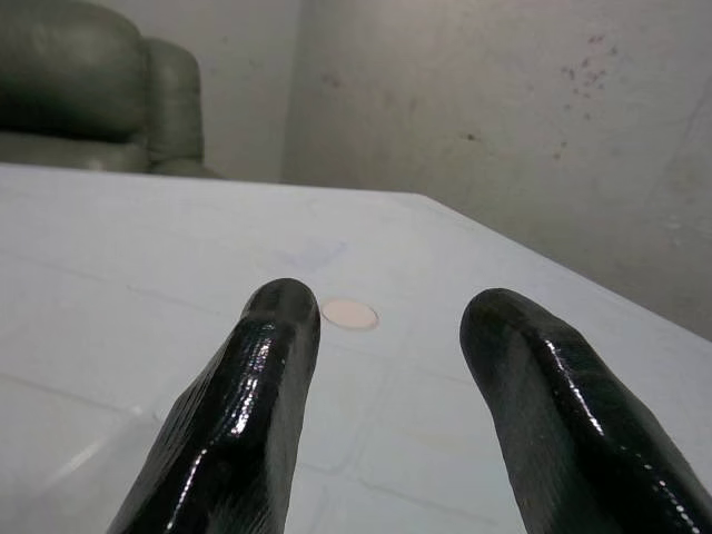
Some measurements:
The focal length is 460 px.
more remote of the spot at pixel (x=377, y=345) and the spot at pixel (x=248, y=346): The spot at pixel (x=377, y=345).
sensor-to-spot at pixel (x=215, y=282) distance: 38.4cm.
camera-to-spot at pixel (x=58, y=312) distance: 30.3cm.
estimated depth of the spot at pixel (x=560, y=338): 7.3cm.
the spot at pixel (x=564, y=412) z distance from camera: 6.4cm.
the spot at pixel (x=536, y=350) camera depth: 7.2cm.
